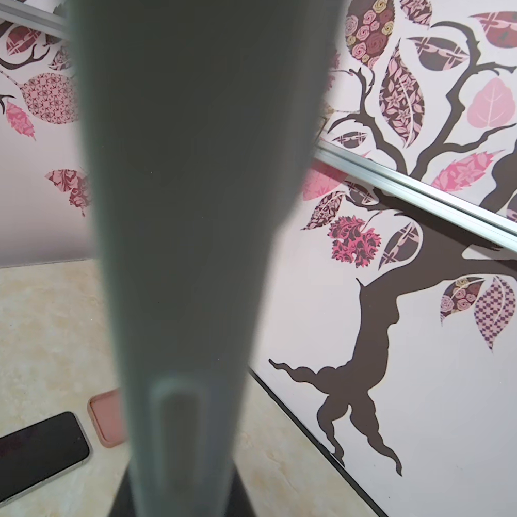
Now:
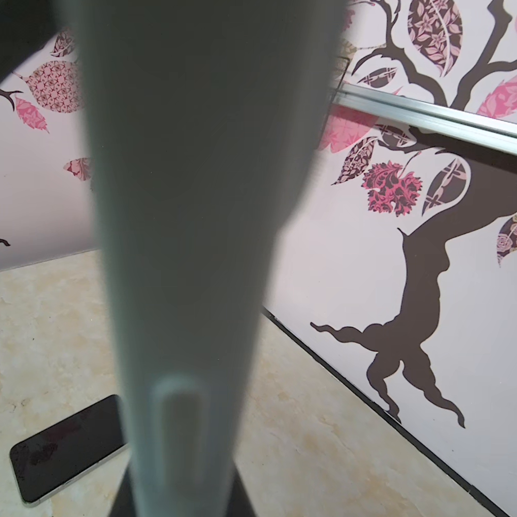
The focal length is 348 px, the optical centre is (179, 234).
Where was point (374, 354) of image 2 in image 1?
[325, 396]
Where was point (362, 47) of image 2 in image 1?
[339, 110]
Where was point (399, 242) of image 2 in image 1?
[356, 291]
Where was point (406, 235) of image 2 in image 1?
[363, 285]
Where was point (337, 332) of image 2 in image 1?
[293, 371]
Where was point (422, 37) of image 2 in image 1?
[390, 110]
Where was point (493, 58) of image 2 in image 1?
[448, 139]
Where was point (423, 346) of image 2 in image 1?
[370, 393]
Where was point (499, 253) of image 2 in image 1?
[442, 313]
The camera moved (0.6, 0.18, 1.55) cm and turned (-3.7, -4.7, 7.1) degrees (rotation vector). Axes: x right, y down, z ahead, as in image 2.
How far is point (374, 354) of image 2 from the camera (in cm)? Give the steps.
In image 1: (325, 396)
Lens distortion: small, but non-square pixels can throw off triangulation
Depth ~ 60.4 cm
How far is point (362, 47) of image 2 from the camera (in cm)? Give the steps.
In image 1: (339, 110)
Lens distortion: small, but non-square pixels can throw off triangulation
Depth ~ 53.3 cm
